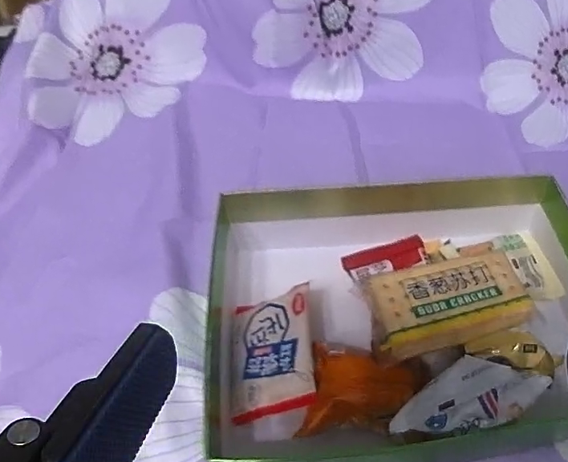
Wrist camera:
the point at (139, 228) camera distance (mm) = 428
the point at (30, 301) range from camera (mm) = 387
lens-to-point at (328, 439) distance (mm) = 300
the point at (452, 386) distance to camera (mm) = 254
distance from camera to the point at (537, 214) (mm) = 388
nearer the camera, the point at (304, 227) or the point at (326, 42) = point at (304, 227)
